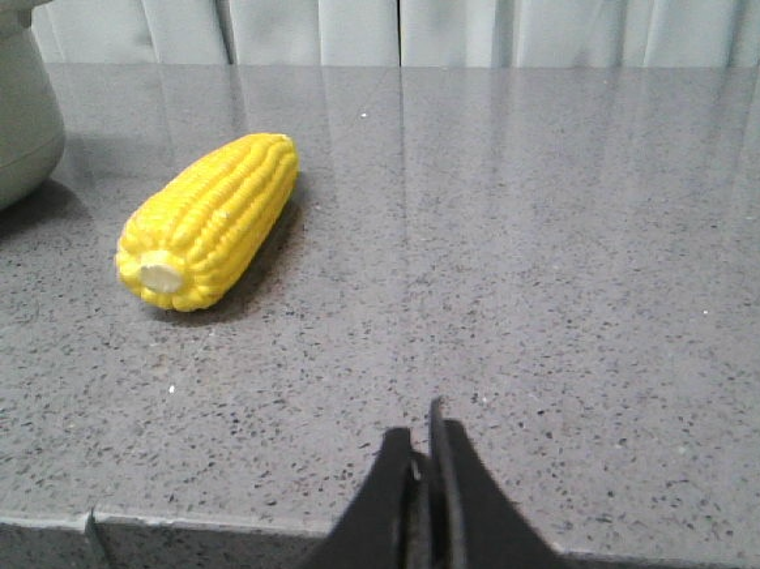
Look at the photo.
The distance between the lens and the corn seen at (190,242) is 26 cm.
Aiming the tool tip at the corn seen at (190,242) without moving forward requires 9 cm to the left and 0 cm up.
